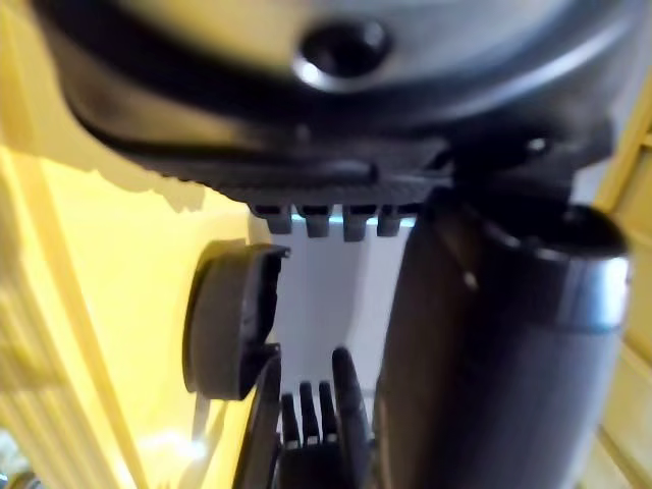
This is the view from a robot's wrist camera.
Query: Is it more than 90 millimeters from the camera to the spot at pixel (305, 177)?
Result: No
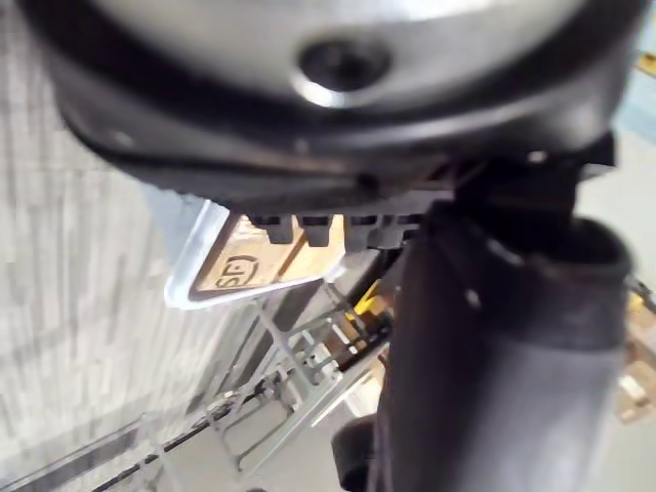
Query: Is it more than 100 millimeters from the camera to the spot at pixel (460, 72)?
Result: No
